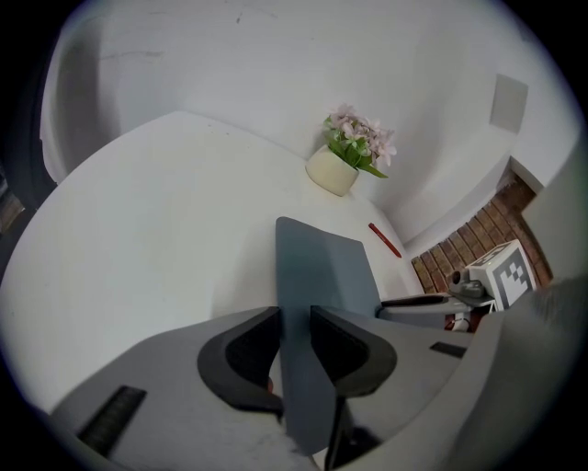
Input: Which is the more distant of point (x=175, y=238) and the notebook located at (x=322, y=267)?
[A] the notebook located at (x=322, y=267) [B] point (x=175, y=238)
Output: A
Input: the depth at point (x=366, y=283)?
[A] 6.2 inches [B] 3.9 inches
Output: A
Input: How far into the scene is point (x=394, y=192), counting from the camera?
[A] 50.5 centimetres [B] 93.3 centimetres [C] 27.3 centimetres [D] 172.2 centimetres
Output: A
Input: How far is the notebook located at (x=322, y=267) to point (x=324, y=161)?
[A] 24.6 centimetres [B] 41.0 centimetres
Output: A
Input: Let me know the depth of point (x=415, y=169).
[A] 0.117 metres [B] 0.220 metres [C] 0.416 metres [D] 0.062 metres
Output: C
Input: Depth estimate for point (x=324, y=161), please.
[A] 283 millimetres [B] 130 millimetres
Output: A
